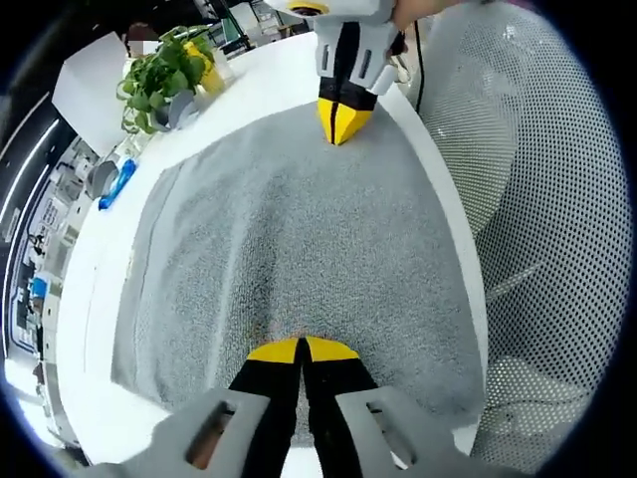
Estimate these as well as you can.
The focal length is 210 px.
- What is the depth value of pixel (232,231), in centimetres? Leave out the unit.
= 16.5
- Check which of pixel (402,380) and pixel (411,175) is farther from the camera.
= pixel (411,175)
- How far is pixel (251,115) from where the picture was taken, in centimetres? Leave out the unit.
= 29.6
